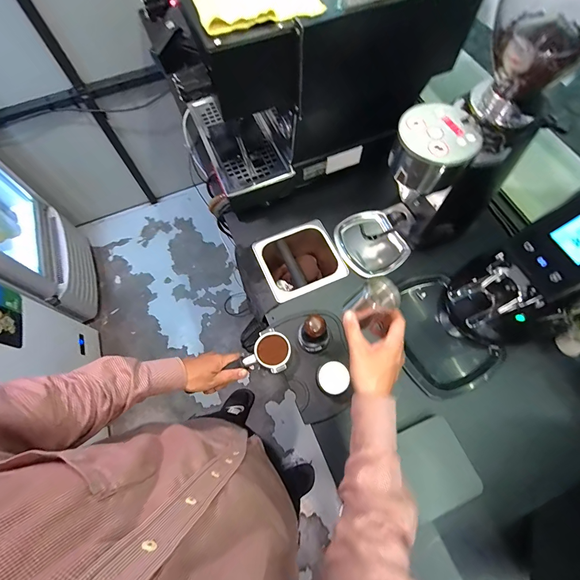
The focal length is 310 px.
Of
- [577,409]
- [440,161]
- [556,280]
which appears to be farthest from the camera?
[577,409]

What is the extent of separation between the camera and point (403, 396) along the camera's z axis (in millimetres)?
614

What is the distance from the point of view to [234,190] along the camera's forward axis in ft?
2.33

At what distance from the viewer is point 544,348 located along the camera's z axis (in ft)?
2.05

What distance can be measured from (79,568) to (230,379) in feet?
1.33

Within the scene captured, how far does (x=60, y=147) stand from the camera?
4.835 ft

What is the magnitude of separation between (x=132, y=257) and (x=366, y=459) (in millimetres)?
1814

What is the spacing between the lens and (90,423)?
44.7cm

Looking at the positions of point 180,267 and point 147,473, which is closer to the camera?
point 147,473

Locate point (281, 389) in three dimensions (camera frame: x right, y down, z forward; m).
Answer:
(-0.041, 0.470, 1.480)

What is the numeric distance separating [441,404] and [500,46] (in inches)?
22.41

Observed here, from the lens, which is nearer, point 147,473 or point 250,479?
point 147,473

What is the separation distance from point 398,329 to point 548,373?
38.0 centimetres

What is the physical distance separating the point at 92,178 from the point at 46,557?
193.6cm

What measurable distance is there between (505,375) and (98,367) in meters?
0.71

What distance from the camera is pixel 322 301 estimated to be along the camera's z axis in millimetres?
677

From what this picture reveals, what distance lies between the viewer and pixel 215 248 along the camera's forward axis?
1.82m

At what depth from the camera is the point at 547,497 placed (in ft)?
1.70

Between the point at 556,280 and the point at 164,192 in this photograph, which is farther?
the point at 164,192

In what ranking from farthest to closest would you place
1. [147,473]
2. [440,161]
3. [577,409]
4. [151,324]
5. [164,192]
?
[164,192]
[151,324]
[577,409]
[440,161]
[147,473]

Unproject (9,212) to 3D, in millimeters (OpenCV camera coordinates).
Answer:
(-1226, -339, 1369)

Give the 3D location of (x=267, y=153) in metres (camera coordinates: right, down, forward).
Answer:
(-0.053, -0.324, 0.742)

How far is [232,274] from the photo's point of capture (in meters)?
1.75
